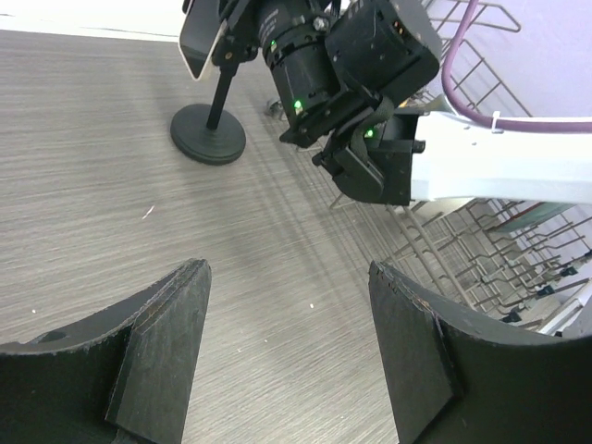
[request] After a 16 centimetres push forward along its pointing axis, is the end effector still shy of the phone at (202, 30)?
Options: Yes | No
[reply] Yes
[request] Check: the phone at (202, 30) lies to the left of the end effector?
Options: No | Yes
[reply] Yes
